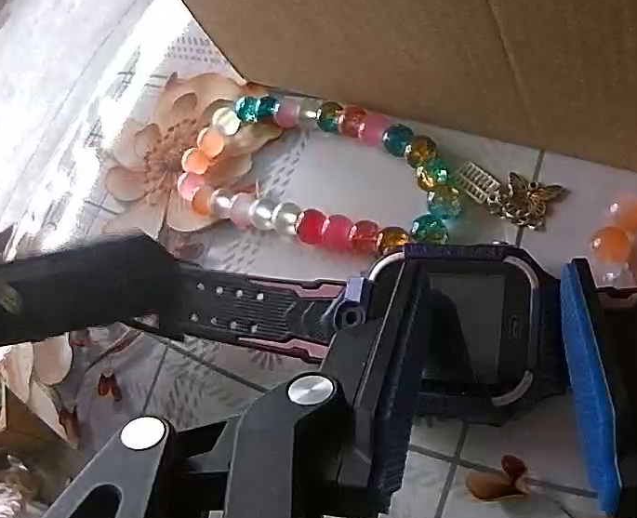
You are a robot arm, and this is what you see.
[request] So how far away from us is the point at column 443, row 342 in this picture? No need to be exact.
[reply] About 11 centimeters
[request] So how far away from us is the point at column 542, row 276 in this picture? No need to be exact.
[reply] About 11 centimeters
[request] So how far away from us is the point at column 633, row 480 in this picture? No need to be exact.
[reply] About 6 centimeters
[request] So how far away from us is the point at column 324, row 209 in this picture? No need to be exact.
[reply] About 16 centimeters
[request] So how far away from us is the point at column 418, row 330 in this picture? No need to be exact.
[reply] About 10 centimeters
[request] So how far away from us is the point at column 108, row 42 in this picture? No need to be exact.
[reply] About 128 centimeters
